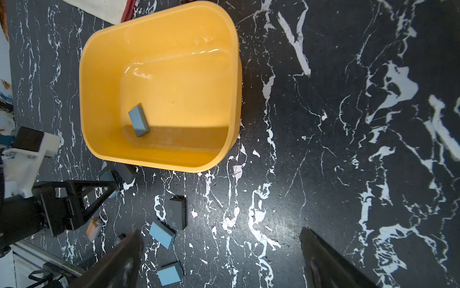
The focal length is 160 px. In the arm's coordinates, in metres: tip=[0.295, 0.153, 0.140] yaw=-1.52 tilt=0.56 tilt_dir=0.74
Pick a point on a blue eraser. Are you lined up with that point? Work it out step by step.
Blue eraser: pixel (160, 232)
Going straight down, the gripper lands at: (260, 183)
Error right in the image ≈ -0.163 m
Error up in the image ≈ -0.092 m
Image right, in the arm's axes = (cos(yaw), sin(yaw)) = (cos(-1.52), sin(-1.52)) = (0.051, -0.999)
Image up, in the arm's axes = (-sin(yaw), cos(yaw)) = (0.999, 0.051)
Move = error right × image right + error up × image up = -0.163 × (0.051, -0.999) + (-0.092) × (0.999, 0.051) = (-0.100, 0.158) m
Goal = tip + move = (0.295, 0.153) + (-0.100, 0.158) = (0.195, 0.311) m
Length of the move = √((-0.100)² + 0.158²) = 0.187 m
Lined up (within 0.02 m)? 0.187 ≥ 0.02, so no
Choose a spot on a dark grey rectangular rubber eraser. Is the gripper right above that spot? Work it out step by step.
Dark grey rectangular rubber eraser: pixel (136, 113)
Going straight down, the gripper lands at: (260, 183)
Error right in the image ≈ -0.204 m
Error up in the image ≈ 0.093 m
Image right, in the arm's axes = (cos(yaw), sin(yaw)) = (cos(-1.52), sin(-1.52)) = (0.051, -0.999)
Image up, in the arm's axes = (-sin(yaw), cos(yaw)) = (0.999, 0.051)
Move = error right × image right + error up × image up = -0.204 × (0.051, -0.999) + 0.093 × (0.999, 0.051) = (0.083, 0.209) m
Goal = tip + move = (0.295, 0.153) + (0.083, 0.209) = (0.378, 0.362) m
Length of the move = √(0.083² + 0.209²) = 0.225 m
Lined up (within 0.02 m)? 0.225 ≥ 0.02, so no
